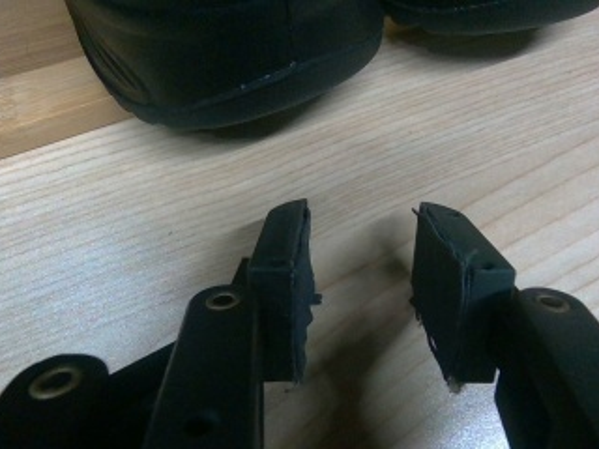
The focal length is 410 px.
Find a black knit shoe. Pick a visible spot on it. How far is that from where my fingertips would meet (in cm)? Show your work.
Where the fingertips would meet: at (362, 248), depth ≈ 11.2 cm
Black knit shoe: at (204, 62), depth ≈ 8.8 cm
Ahead = object depth - fingertip depth = 8.8 - 11.2 = -2.4 cm
Right of the fingertips ≈ -3.6 cm
Down from the fingertips ≈ -4.2 cm
Distance = √(ahead² + right² + down²) = √((-2.4)² + (-3.6)² + (-4.2)²) = 6.0 cm
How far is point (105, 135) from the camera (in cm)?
12.5
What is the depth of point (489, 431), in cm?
9.6
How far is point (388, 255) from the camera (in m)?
0.11
